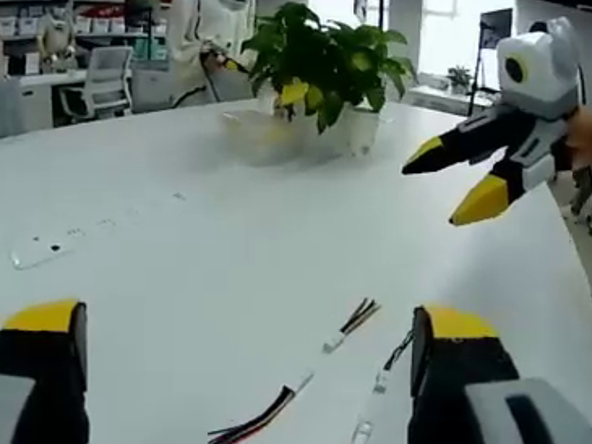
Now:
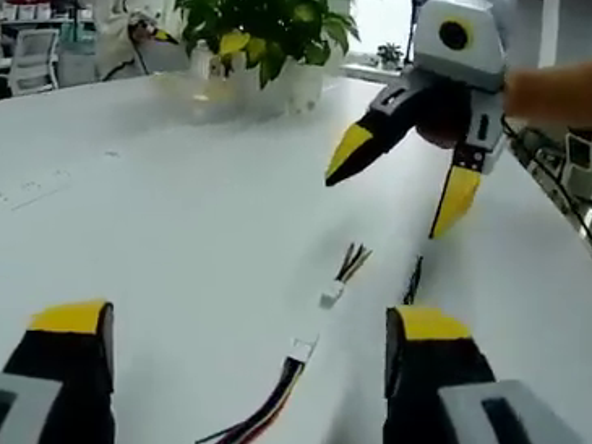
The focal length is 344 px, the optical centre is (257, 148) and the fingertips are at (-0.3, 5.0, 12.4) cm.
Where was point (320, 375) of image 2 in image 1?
[307, 405]
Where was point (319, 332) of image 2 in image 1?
[314, 371]
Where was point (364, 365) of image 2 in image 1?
[340, 405]
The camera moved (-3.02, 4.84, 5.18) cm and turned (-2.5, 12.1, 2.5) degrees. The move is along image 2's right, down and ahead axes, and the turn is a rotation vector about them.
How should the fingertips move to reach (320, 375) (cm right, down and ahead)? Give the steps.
Same point in image 1: (307, 405)
Lens distortion: too large to triangulate
Estimated depth ≈ 14.4 cm
Right of the camera ≈ 3.2 cm
Down from the camera ≈ 11.5 cm
Offset = (right, down, depth) − fingertips = (3.2, 11.5, 14.4) − (-0.3, 5.0, 12.4) = (3.5, 6.5, 2.0) cm
Is that point where the fingertips would close? no
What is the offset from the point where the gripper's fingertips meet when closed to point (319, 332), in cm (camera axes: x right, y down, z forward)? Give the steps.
Same point in image 1: (314, 371)
Lens distortion: too large to triangulate
Estimated depth ≈ 17.5 cm
Right of the camera ≈ 3.6 cm
Down from the camera ≈ 10.6 cm
Offset = (right, down, depth) − fingertips = (3.6, 10.6, 17.5) − (-0.3, 5.0, 12.4) = (3.9, 5.6, 5.1) cm
Is that point where the fingertips would close? no
